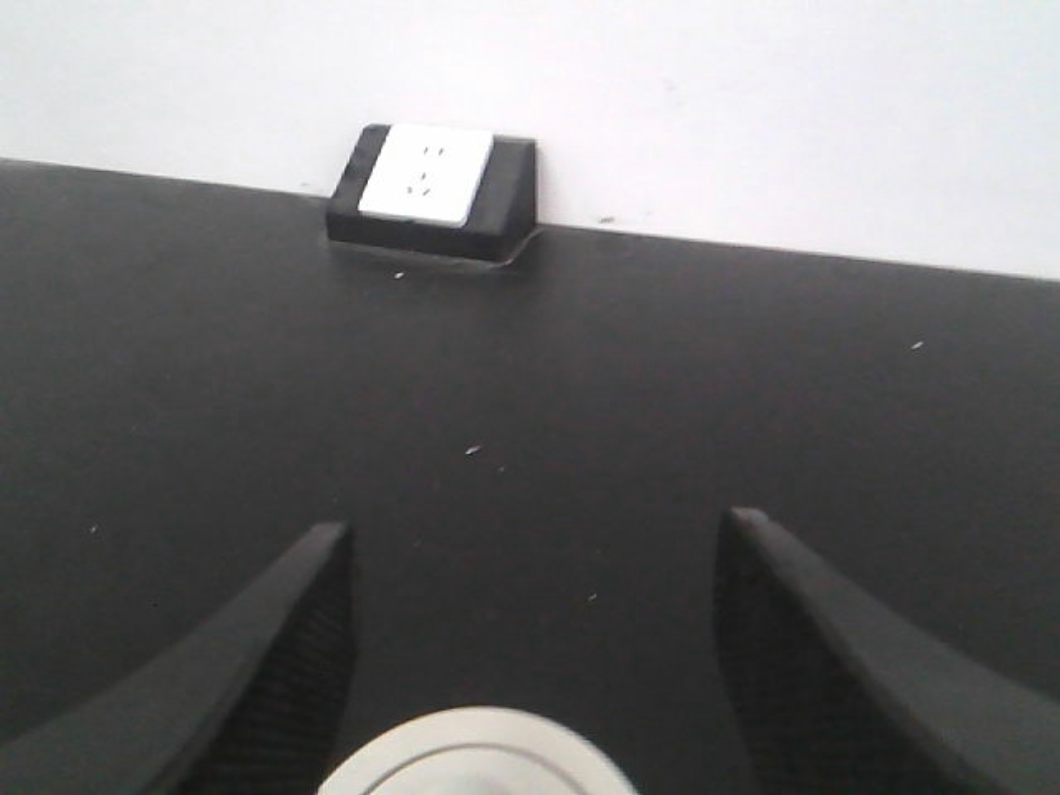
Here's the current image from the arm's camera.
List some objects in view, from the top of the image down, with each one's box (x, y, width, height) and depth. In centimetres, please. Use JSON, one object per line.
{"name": "black power outlet box", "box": [326, 124, 211, 138], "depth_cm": 61.1}
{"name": "white round lid", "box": [318, 707, 318, 88], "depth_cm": 18.3}

